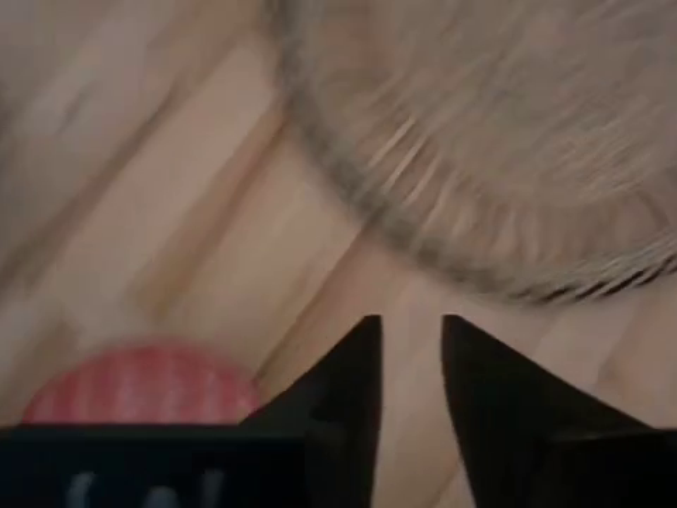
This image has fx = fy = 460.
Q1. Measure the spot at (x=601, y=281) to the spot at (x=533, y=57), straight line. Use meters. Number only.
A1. 0.155

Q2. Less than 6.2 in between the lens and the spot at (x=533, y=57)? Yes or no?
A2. No.

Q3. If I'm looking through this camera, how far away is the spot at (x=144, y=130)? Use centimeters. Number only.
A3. 27.4

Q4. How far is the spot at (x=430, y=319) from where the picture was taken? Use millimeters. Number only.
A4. 280

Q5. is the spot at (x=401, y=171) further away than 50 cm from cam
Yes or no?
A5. No.

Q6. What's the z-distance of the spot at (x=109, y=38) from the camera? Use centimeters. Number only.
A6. 27.6

